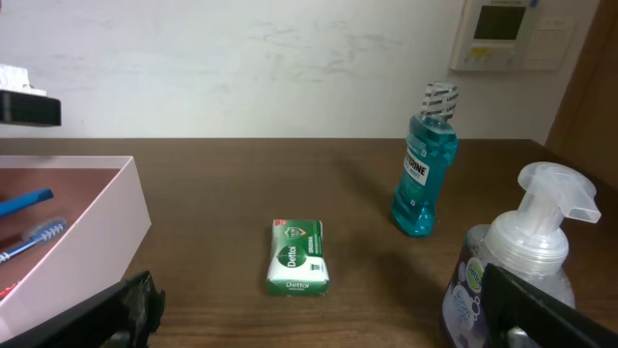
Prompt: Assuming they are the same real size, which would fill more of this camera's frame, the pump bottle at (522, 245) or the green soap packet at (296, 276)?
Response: the pump bottle

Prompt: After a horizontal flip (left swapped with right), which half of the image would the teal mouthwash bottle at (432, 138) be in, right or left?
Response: left

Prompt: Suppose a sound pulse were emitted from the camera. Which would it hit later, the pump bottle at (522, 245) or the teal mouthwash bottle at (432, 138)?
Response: the teal mouthwash bottle

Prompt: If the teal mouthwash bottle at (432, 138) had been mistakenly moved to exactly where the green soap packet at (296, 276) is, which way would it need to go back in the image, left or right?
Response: right

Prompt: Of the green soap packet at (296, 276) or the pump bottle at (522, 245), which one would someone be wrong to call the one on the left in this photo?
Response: the pump bottle

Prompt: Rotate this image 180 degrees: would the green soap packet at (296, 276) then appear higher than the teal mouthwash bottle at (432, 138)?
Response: yes

